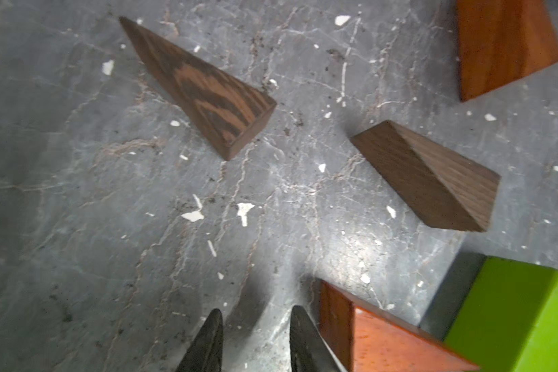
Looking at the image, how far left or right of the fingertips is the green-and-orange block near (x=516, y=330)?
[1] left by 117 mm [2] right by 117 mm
[2] right by 117 mm
